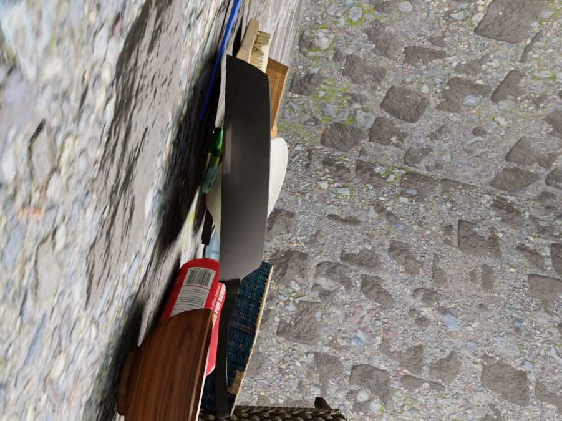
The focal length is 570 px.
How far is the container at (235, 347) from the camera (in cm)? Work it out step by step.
Opposite edges: (261, 263), (214, 414)
Real span ≈ 22.4 cm
Apparent span = √((261 − 214)² + (414 − 263)²) = 158 px
Depth = focal length × real span ÷ apparent span = 570 × 22.4 ÷ 158 = 80.8 cm
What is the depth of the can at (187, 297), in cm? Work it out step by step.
Opposite edges: (218, 274), (205, 373)
Real span ≈ 11.4 cm
Apparent span = √((218 − 205)² + (373 − 274)²) = 100 px
Depth = focal length × real span ÷ apparent span = 570 × 11.4 ÷ 100 = 65.0 cm
